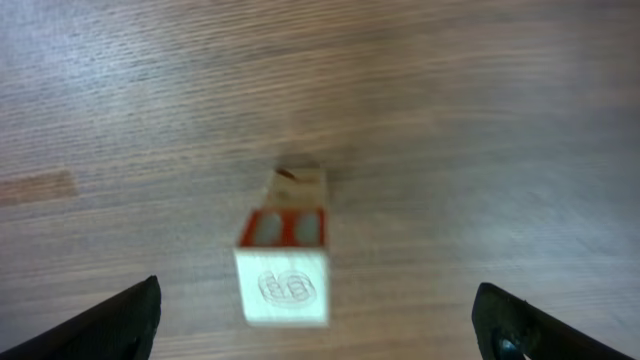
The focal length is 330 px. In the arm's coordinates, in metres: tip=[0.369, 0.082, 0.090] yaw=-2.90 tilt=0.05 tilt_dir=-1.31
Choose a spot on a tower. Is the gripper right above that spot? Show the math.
Tower: at (285, 254)
Spot straight below the gripper: (316, 273)
Gap right in the picture ≈ -0.010 m
Gap up in the picture ≈ 0.007 m
Picture right, in the arm's axes = (cos(yaw), sin(yaw)) = (cos(-2.90), sin(-2.90)) = (-0.971, -0.239)
Picture up, in the arm's axes = (-sin(yaw), cos(yaw)) = (0.239, -0.971)
Move = gap right × picture right + gap up × picture up = -0.010 × (-0.971, -0.239) + 0.007 × (0.239, -0.971) = (0.011, -0.004) m
New position = tip + move = (0.369, 0.082) + (0.011, -0.004) = (0.380, 0.078) m
Length of the move = √(0.011² + (-0.004)²) = 0.012 m
Lined up (within 0.02 m)? 0.012 < 0.02, so yes
